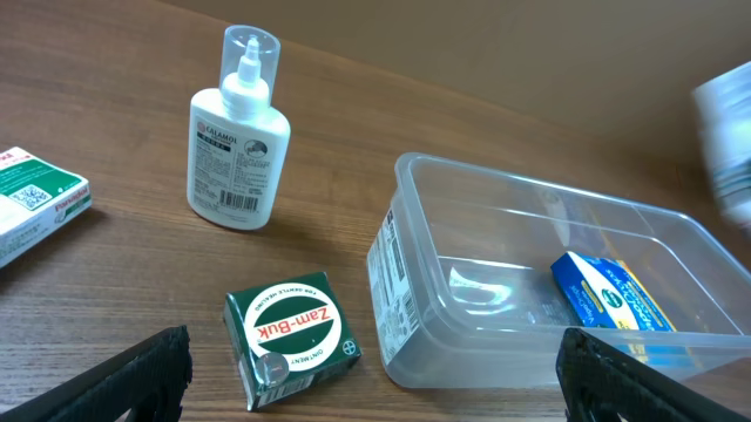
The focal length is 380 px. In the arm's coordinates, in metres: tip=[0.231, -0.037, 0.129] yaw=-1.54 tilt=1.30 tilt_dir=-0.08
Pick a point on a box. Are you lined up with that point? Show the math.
Box: at (296, 347)
Spot straight below the gripper: below the image
Offset right in the image ≈ -0.003 m
Offset up in the image ≈ 0.056 m
Image right, in the arm's axes = (cos(yaw), sin(yaw)) = (cos(-1.54), sin(-1.54)) = (0.031, -1.000)
Image up, in the arm's axes = (-sin(yaw), cos(yaw)) = (1.000, 0.031)
Move = offset right · image right + offset up · image up = -0.003 · (0.031, -1.000) + 0.056 · (1.000, 0.031) = (0.056, 0.005) m
New position = tip + move = (0.231, -0.037) + (0.056, 0.005) = (0.287, -0.032) m
Distance to move = √(0.056² + 0.005²) = 0.056 m
Lined up (within 0.02 m)? 0.056 ≥ 0.02, so no
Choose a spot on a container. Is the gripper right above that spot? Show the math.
Container: at (465, 344)
Spot straight below the gripper: below the image
Offset right in the image ≈ 0.076 m
Offset up in the image ≈ 0.050 m
Image right, in the arm's axes = (cos(yaw), sin(yaw)) = (cos(-1.54), sin(-1.54)) = (0.031, -1.000)
Image up, in the arm's axes = (-sin(yaw), cos(yaw)) = (1.000, 0.031)
Move = offset right · image right + offset up · image up = 0.076 · (0.031, -1.000) + 0.050 · (1.000, 0.031) = (0.052, -0.074) m
New position = tip + move = (0.231, -0.037) + (0.052, -0.074) = (0.283, -0.111) m
Distance to move = √(0.052² + (-0.074)²) = 0.090 m
Lined up (within 0.02 m)? 0.090 ≥ 0.02, so no
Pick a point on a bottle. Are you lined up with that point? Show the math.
Bottle: at (238, 127)
Spot straight below the gripper: below the image
Offset right in the image ≈ -0.066 m
Offset up in the image ≈ 0.152 m
Image right, in the arm's axes = (cos(yaw), sin(yaw)) = (cos(-1.54), sin(-1.54)) = (0.031, -1.000)
Image up, in the arm's axes = (-sin(yaw), cos(yaw)) = (1.000, 0.031)
Move = offset right · image right + offset up · image up = -0.066 · (0.031, -1.000) + 0.152 · (1.000, 0.031) = (0.150, 0.071) m
New position = tip + move = (0.231, -0.037) + (0.150, 0.071) = (0.381, 0.034) m
Distance to move = √(0.150² + 0.071²) = 0.166 m
Lined up (within 0.02 m)? 0.166 ≥ 0.02, so no
